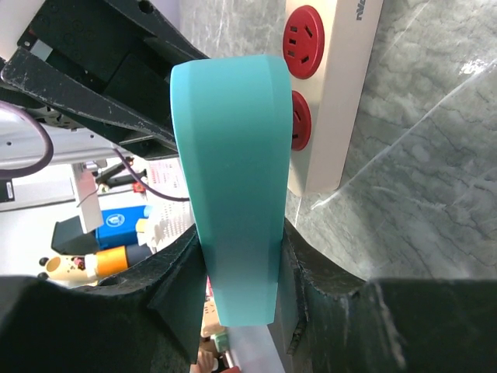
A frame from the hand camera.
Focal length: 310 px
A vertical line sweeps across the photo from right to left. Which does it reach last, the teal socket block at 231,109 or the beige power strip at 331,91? the teal socket block
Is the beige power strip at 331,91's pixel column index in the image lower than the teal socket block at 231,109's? no
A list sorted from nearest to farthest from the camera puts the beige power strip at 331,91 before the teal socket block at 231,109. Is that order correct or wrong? wrong
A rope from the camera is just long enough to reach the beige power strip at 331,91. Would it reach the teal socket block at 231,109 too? yes
